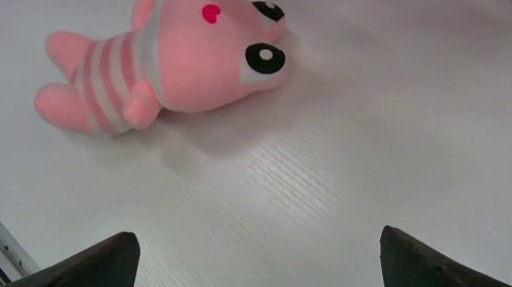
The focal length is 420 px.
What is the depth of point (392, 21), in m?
0.357
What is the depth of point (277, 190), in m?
0.341
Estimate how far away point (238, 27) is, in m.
0.303
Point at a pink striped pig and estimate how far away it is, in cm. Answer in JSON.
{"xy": [198, 49], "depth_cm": 28.8}
